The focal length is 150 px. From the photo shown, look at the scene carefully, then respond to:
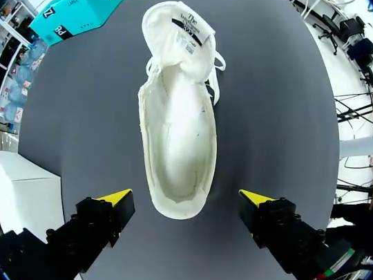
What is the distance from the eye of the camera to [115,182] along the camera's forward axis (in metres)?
0.225

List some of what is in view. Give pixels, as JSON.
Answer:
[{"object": "tongue", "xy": [178, 25]}]

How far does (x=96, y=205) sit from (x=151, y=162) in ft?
0.243

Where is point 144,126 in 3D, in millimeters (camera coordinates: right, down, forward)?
(-39, -12, 130)

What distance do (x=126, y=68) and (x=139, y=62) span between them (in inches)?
1.14

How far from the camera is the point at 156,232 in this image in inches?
8.48

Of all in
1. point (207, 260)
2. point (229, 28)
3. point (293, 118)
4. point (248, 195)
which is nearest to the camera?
point (248, 195)

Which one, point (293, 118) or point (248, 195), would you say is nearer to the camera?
point (248, 195)

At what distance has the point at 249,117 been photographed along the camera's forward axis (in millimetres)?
235

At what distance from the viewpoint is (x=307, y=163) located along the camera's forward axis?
224mm

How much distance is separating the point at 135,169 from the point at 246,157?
0.187 meters

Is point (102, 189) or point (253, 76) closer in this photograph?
point (102, 189)

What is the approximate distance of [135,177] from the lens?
0.226m

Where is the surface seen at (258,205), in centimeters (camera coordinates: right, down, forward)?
(4.2, 3.8, 7.1)

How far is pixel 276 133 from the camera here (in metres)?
0.231

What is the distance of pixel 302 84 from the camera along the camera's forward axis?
0.243 meters

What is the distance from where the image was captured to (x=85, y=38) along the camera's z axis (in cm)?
26.5

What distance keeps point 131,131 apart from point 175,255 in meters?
0.243
